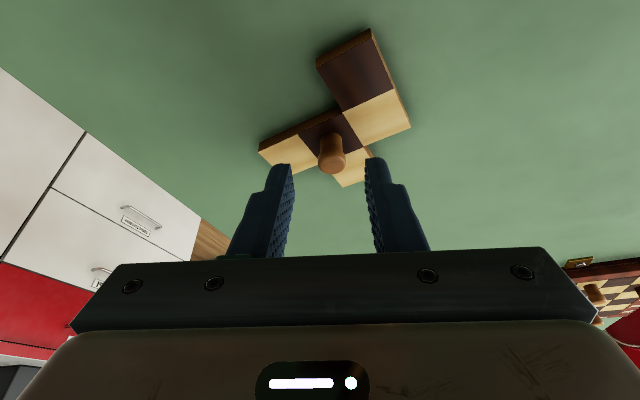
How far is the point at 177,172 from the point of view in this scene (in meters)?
0.219

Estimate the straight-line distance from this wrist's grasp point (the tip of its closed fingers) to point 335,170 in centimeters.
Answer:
1.1

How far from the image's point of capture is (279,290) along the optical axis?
70mm

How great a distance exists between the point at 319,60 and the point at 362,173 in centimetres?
8.3

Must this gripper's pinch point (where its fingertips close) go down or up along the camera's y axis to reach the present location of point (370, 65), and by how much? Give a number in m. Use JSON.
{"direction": "up", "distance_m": 0.051}

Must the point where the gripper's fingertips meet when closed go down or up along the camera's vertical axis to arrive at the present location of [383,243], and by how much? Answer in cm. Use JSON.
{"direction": "down", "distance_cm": 2.7}

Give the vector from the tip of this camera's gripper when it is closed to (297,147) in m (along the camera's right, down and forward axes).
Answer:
(-0.019, -0.020, 0.023)

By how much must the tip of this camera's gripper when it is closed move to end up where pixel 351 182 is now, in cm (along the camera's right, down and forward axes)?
(1.8, 0.0, 5.1)

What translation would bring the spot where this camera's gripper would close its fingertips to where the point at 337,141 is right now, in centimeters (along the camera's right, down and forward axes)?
(0.5, -2.1, 1.0)

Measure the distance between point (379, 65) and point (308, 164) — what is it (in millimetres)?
77

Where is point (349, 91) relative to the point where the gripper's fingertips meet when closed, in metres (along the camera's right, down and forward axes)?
(0.010, -0.043, -0.008)

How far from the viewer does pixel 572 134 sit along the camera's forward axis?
190mm

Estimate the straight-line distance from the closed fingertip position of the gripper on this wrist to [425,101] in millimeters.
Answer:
70

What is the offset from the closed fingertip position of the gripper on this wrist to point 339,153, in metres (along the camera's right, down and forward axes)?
(0.006, -0.013, 0.003)

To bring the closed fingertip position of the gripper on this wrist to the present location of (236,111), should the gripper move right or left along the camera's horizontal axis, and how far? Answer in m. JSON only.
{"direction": "left", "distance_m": 0.053}

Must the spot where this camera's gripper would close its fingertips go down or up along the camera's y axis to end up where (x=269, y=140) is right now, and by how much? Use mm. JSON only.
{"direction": "up", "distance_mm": 25}

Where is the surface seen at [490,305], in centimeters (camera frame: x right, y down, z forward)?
(3.5, 2.1, 6.2)

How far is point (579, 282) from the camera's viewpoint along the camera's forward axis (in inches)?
13.97

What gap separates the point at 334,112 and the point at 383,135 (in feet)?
0.107

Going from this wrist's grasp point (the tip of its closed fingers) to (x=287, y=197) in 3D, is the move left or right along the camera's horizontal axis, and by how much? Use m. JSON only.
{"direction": "left", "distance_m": 0.020}
